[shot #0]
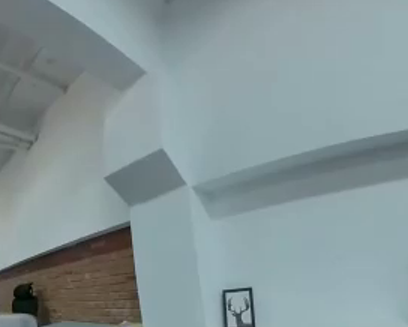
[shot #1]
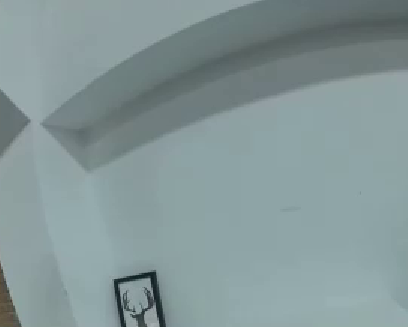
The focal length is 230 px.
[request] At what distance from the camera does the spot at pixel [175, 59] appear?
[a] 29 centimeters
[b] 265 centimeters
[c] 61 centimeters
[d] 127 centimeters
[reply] c
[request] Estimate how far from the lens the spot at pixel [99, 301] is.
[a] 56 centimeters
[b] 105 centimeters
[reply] a
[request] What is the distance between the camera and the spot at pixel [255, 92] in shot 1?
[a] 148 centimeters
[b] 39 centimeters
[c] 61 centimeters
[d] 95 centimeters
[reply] c
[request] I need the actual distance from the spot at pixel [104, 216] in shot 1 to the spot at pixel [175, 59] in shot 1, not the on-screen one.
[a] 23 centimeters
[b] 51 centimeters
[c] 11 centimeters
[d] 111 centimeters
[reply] b
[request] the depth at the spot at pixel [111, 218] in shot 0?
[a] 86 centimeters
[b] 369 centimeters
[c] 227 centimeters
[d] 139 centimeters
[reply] d
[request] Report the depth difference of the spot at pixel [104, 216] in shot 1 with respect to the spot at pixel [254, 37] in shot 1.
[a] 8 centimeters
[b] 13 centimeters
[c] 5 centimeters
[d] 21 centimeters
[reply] b
